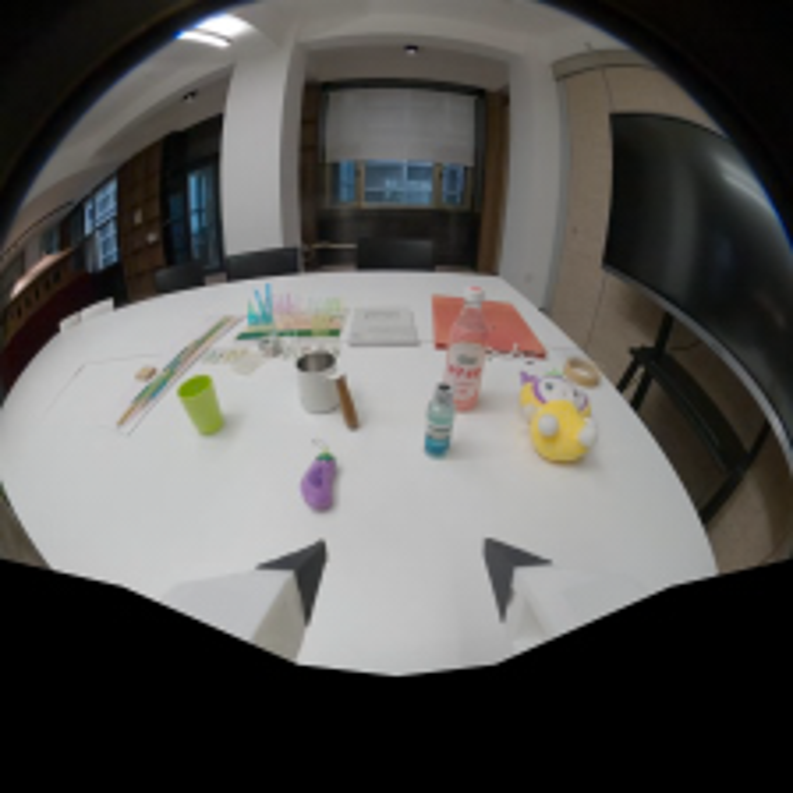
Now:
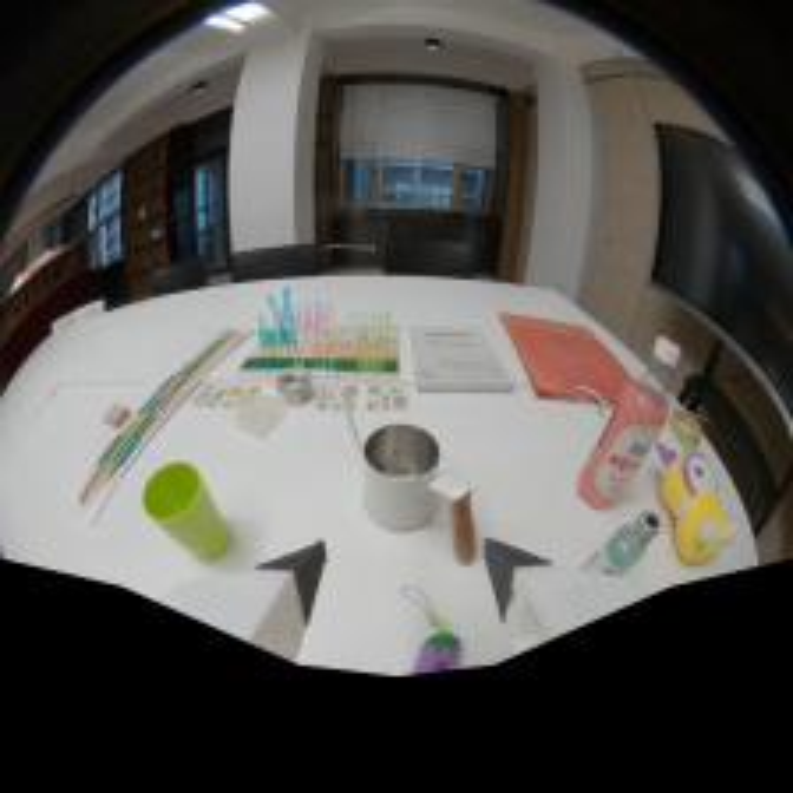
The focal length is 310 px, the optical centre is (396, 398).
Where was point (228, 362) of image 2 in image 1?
[227, 337]
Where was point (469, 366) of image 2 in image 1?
[389, 331]
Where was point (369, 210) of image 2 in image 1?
[354, 210]
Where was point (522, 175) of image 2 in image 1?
[498, 172]
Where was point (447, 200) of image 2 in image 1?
[428, 198]
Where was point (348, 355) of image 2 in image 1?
[306, 327]
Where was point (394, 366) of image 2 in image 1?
[337, 332]
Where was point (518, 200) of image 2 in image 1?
[495, 195]
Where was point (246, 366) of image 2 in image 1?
[239, 338]
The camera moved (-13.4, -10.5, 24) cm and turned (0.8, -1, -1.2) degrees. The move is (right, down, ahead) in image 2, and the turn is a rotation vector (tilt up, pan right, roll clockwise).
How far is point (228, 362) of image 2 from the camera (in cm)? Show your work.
In image 1: (227, 337)
Lens distortion: too large to triangulate
Depth: about 57.5 cm
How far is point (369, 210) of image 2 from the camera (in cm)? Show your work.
In image 1: (354, 210)
Lens distortion: too large to triangulate
Depth: about 403.7 cm
